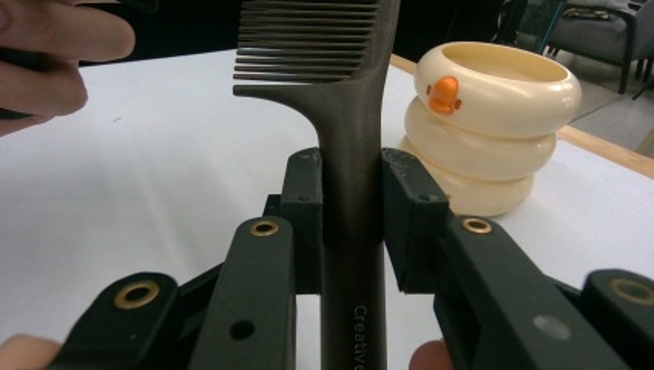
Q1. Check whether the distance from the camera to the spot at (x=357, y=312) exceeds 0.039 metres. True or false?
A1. True.

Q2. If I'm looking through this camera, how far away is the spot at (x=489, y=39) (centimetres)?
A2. 137.4 centimetres.

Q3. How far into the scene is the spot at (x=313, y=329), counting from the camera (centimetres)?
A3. 16.8 centimetres.

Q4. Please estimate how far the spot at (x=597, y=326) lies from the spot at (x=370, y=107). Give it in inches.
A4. 2.6 inches.

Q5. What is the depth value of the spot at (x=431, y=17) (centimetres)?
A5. 123.9 centimetres.

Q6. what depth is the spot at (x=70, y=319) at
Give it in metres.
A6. 0.162 metres.

